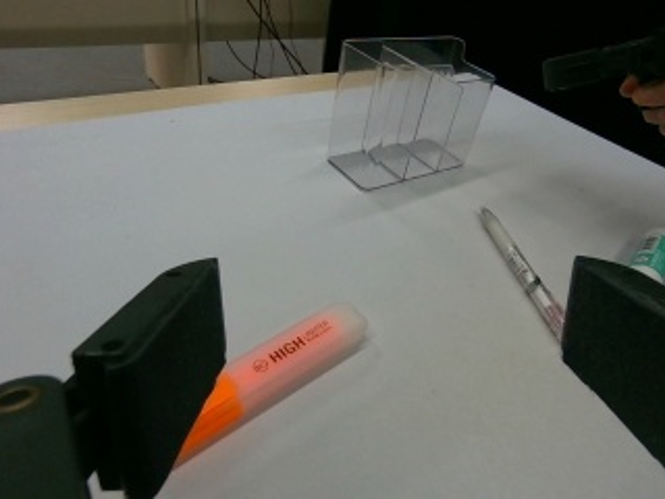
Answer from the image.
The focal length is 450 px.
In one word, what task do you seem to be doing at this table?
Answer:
Tidying
I'm trying to tell which is farther from the camera, the spot at (458, 53) or the orange highlighter near (283, 364).
Answer:
spot at (458, 53)
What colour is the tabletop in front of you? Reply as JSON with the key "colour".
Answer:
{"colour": "white"}
How far away from the viewer does the spot near (649, 252) sit (cm)?
Answer:
31.3
Checking: how far is the spot at (316, 404) from my camera right now (cm)?
Answer:
21.8
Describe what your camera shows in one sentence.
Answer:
Between the dark jaws of a gripper, a highlighter and a pen lie on a white table, with a clear plastic divided holder standing further back and part of a white and green object at the right edge.
Of the spot at (17, 275) and the pen near (522, 271), which sits deeper in the scene?
Answer:
pen near (522, 271)
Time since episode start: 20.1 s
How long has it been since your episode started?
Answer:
20.1 seconds
